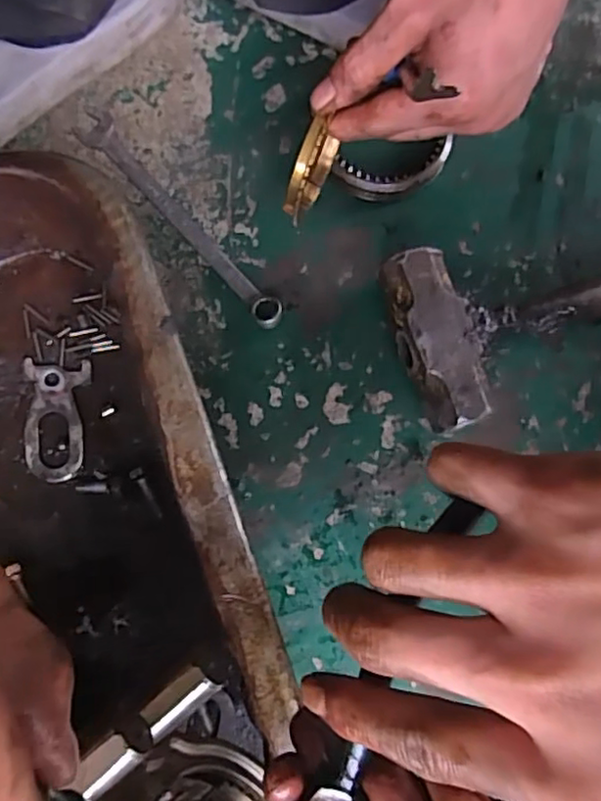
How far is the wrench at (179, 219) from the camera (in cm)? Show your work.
Edge pixels: (88, 113), (281, 313)
Actual size across the line of sight ~ 18.8 cm
Size in pixels = sqrt((281 - 88)**2 + (313 - 113)**2) = 278 px
Focal length ~ 630 px
Depth = focal length * actual size / size in pixels = 630 * 18.8 / 278 = 42.6 cm
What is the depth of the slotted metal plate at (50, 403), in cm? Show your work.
Edge pixels: (56, 365), (56, 483)
Actual size across the line of sight ~ 7.3 cm
Size in pixels = 483 - 365 = 118 px
Depth = focal length * actual size / size in pixels = 630 * 7.3 / 118 = 39.0 cm
